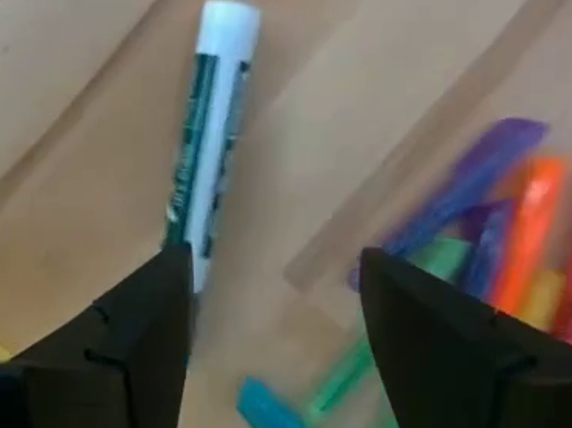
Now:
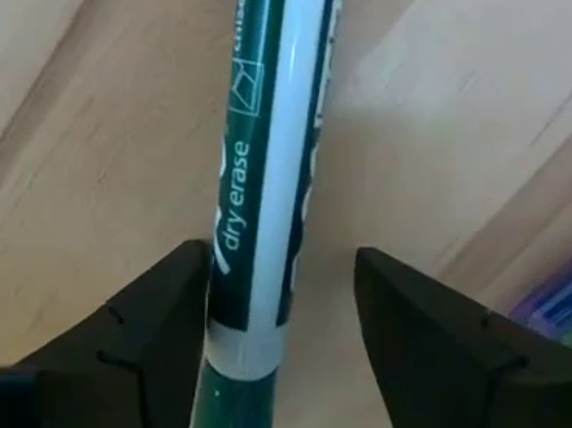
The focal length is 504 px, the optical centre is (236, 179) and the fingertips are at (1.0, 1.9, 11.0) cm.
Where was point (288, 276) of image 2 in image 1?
[209, 226]
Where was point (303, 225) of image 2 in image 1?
[219, 196]
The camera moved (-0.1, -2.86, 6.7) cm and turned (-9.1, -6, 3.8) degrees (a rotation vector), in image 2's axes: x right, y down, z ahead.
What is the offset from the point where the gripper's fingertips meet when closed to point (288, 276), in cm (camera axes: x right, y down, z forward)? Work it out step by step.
Match in image 1: (209, 226)
Lens distortion: small
Without the rotation = (209, 226) rotated by (9.1, 6, -3.8) degrees = (262, 146)
Parallax in y = 146 - 276 = -130 px
Pixels from centre = 146 - 179 = -33 px
Depth = (focal length × move down - pixels from centre × move ahead) / parallax = (504 × (-2.86) - (-33) × 6.7) / (-130) = (-1441.44 - (-221.1)) / (-130) = -1220.34 / (-130) = 9.4 cm
Right of the camera = (x - centre x) × depth / focal length = (288 - 236) × 9.4 / 504 = 1.0 cm
Down from the camera = (y - centre y) × depth / focal length = (276 - 179) × 9.4 / 504 = 1.8 cm
From the fingertips = (right, down, depth) - fingertips = (1.0, 1.8, 9.4) - (1.0, 1.9, 11.0) = (0.0, -0.1, -1.6) cm
Would closing now pinch that exact spot? yes
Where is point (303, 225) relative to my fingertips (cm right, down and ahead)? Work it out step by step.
Match in image 1: (219, 196)
Lens distortion: small
Without the rotation = (219, 196) rotated by (9.1, 6, -3.8) degrees = (270, 115)
Parallax in y = 115 - 225 = -110 px
Pixels from centre = 115 - 179 = -64 px
Depth = (focal length × move down - pixels from centre × move ahead) / parallax = (504 × (-2.86) - (-64) × 6.7) / (-110) = (-1441.44 - (-428.8)) / (-110) = -1012.64 / (-110) = 9.2 cm
Right of the camera = (x - centre x) × depth / focal length = (303 - 236) × 9.2 / 504 = 1.2 cm
Down from the camera = (y - centre y) × depth / focal length = (225 - 179) × 9.2 / 504 = 0.8 cm
From the fingertips = (right, down, depth) - fingertips = (1.2, 0.8, 9.2) - (1.0, 1.9, 11.0) = (0.2, -1.1, -1.8) cm
Would closing now pinch that exact spot? maybe
